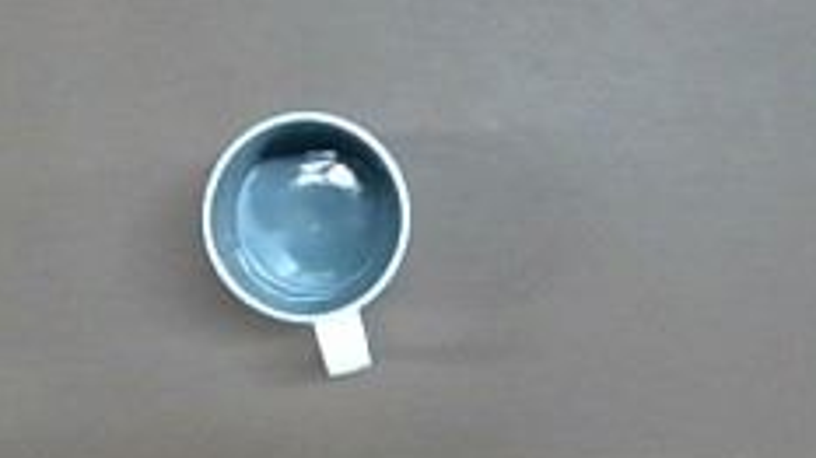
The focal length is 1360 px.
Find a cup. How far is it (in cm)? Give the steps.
Location: (302, 197)
Edge pixels: (274, 316), (336, 119)
Size in the image = sqrt((336 - 274)**2 + (316 - 119)**2) = 207 px
True size ~ 8.7 cm
Distance from the camera = focal length * true size / size in the image = 1360 * 8.7 / 207 = 57.2 cm
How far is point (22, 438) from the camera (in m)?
0.644
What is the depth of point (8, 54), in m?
0.621
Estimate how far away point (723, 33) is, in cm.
60.9
